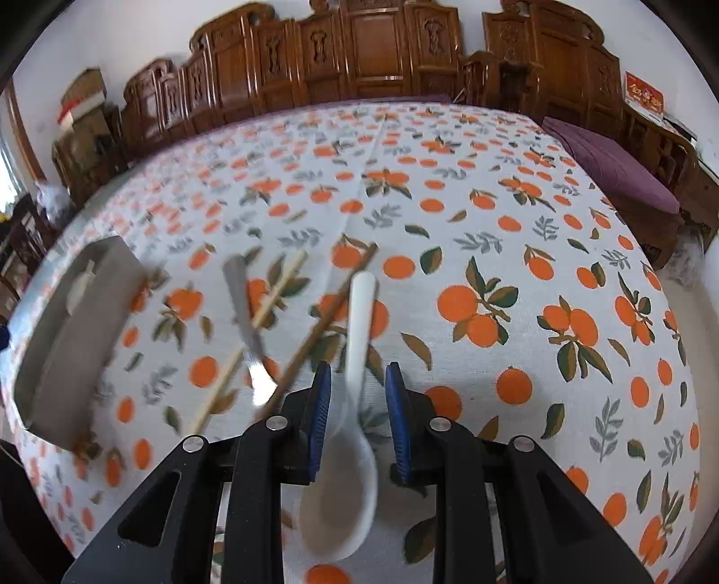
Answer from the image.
Say the depth of point column 285, row 153. Use m. Reply in plain English.
The distance from the camera to point column 285, row 153 is 0.336 m.
How far is point column 471, row 116 from me, looking through this camera? Use m. Reply in plain English.
The distance from the camera to point column 471, row 116 comes out to 0.385 m.
Point column 471, row 421 nearer to the lens than point column 323, row 94? Return a boolean.
True
Can you tell how far point column 246, row 311 is from the camera? Use m. Reply in plain English.
Relative to the camera, point column 246, row 311 sits at a depth of 0.172 m.
Please determine how far apart point column 246, row 311 and point column 258, row 375 are. Use m. Reply in plain English.
A straight line from point column 246, row 311 to point column 258, row 375 would be 0.049 m long.
Can you estimate how far point column 471, row 421 is from point column 285, row 153? Use m. Reply in plain English.
Point column 285, row 153 and point column 471, row 421 are 0.378 m apart.
Depth estimate for point column 258, row 375, please. Use m. Reply in plain English.
Judging by eye, point column 258, row 375 is 0.143 m from the camera.
